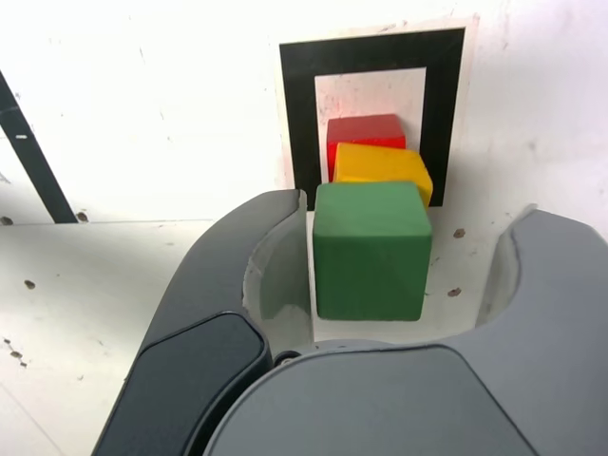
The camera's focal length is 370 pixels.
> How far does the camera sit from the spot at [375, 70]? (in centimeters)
About 20.5 cm from the camera.
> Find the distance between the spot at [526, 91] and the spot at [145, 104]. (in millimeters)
Close to 222 mm.
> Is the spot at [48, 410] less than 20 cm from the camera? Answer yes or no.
no
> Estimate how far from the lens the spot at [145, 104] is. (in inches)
Depth: 8.9 in.
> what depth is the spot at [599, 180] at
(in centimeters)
About 22.9 cm from the camera.
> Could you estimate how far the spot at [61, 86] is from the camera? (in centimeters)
22.4 cm, roughly.
